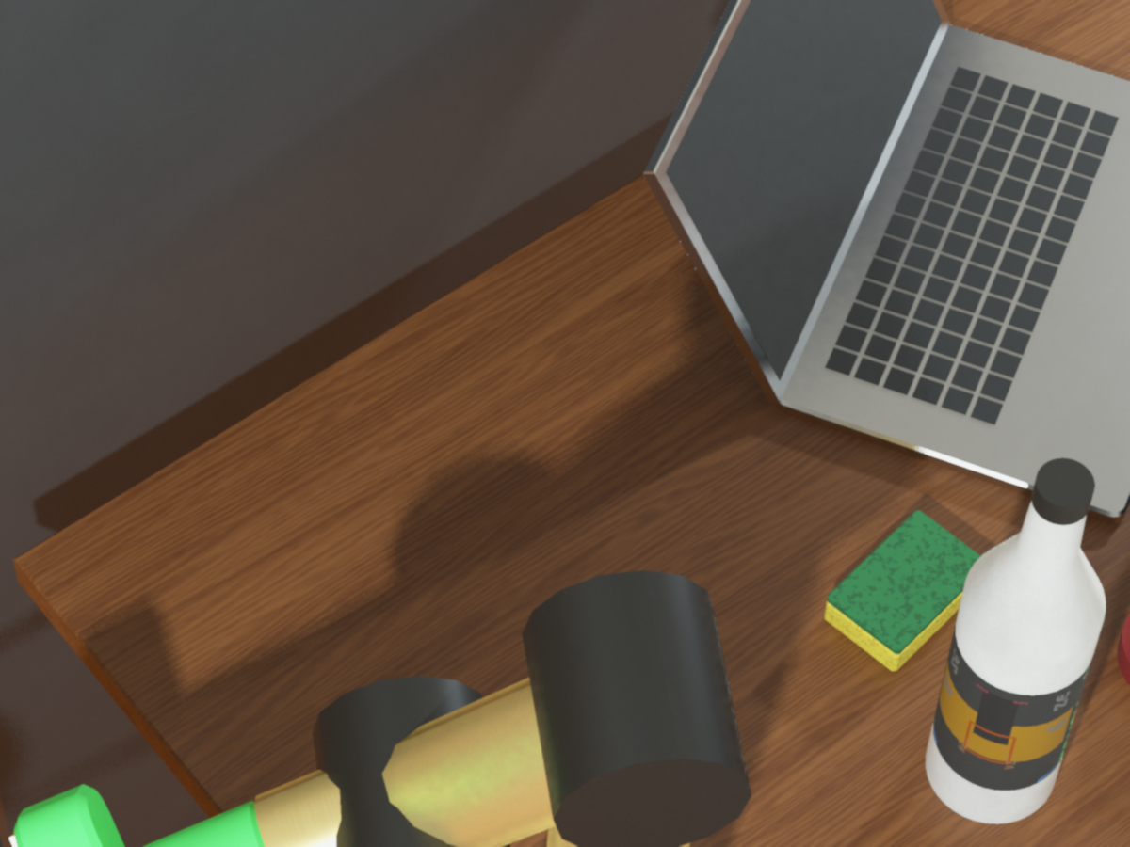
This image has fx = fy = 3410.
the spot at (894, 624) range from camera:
6.5 feet
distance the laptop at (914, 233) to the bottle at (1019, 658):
1.5 feet
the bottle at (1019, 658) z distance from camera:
5.9 feet
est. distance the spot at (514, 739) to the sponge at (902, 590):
1.7 feet
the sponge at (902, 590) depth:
6.6 feet
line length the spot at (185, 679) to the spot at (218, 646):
0.1 feet
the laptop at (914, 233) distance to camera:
7.1 feet
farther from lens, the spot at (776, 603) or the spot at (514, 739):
the spot at (776, 603)
